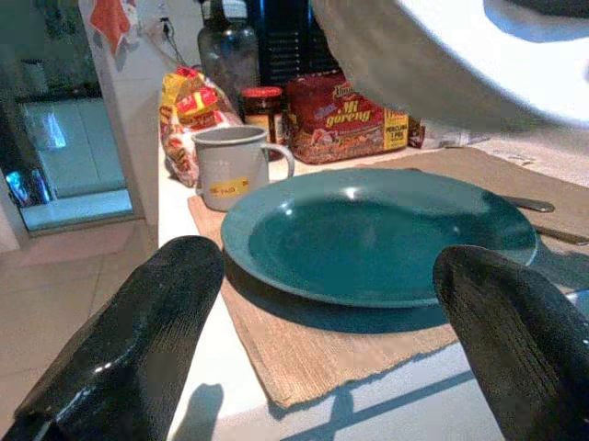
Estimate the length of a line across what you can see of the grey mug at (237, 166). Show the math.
Real size ≈ 10.3 cm
Opposite edges: (199, 174), (293, 155)
Size in pixels = √((293 - 199)² + (174 - 155)²) = 96 px
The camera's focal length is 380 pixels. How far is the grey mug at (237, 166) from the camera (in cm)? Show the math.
Depth = focal length · real size / size in pixels = 380 · 10.3 / 96 = 40.8 cm
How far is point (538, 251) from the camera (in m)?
0.30
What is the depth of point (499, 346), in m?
0.07
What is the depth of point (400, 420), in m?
0.26
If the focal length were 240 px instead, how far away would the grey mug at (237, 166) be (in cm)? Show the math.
Depth = focal length · real size / size in pixels = 240 · 10.3 / 96 = 25.8 cm
